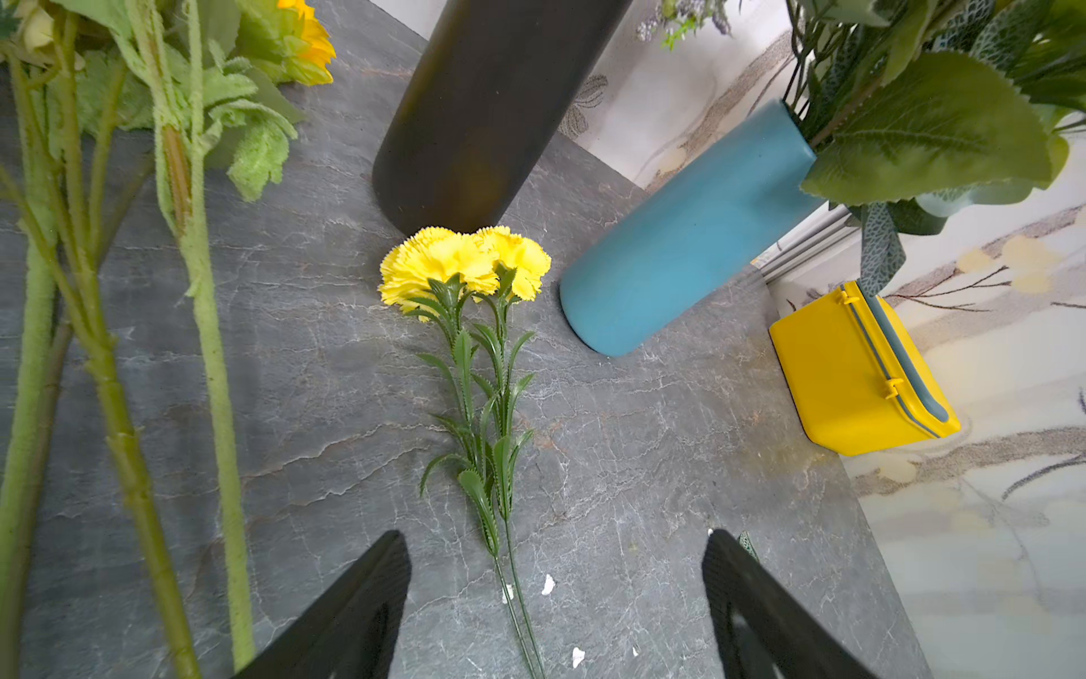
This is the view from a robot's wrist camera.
If the two objects switched spots, which would shift right in the camera's view, the yellow carnation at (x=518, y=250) or the blue vase at (x=733, y=201)?
=> the yellow carnation
If this photo were flipped top-to-bottom, on which side would the yellow box at (x=869, y=399) appear, left or right?
=> right
If you flipped this picture across its horizontal axis, on which side of the blue vase at (x=733, y=201) would the black vase at (x=511, y=55) be: right or left?
=> left
After applying np.flipud to the image, which would appear higher, the black vase at (x=511, y=55) or the yellow carnation?
=> the yellow carnation
